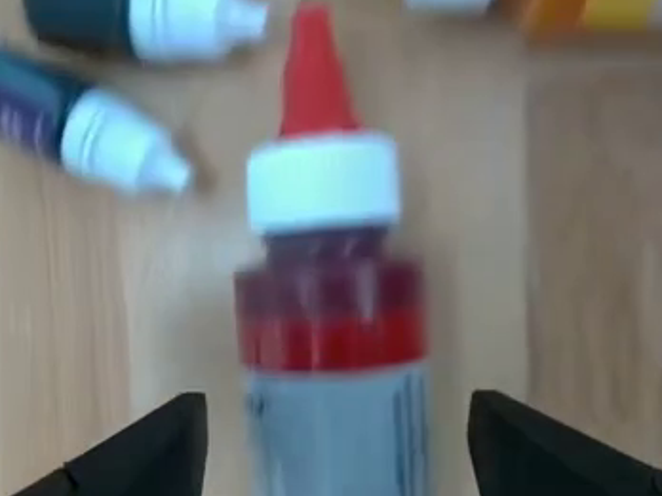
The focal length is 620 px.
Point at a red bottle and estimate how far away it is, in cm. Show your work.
Location: (330, 293)
Edge pixels: (240, 336), (422, 325)
Size in pixels = sqrt((422 - 240)^2 + (336 - 325)^2) = 182 px
Physical size: about 3.2 cm
Depth = focal length * physical size / size in pixels = 620 * 3.2 / 182 = 10.9 cm
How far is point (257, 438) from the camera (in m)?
0.109
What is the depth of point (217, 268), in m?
0.136
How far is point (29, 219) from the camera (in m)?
0.144
